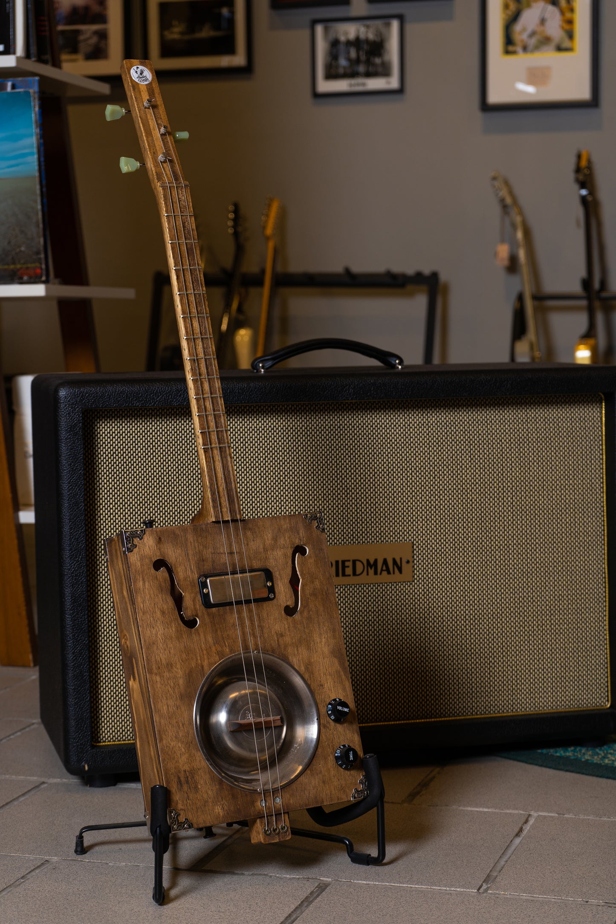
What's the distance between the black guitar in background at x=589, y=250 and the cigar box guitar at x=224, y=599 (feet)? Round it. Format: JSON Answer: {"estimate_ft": 7}
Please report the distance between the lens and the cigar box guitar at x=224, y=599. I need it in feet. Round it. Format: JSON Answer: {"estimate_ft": 6}
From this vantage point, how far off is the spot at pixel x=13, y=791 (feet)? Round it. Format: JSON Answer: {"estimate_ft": 7}
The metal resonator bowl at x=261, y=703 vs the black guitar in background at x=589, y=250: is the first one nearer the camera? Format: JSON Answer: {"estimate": true}
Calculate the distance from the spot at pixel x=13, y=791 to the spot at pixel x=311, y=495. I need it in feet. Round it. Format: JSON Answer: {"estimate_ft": 2}
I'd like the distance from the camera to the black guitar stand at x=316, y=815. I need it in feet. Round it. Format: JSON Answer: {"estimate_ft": 6}
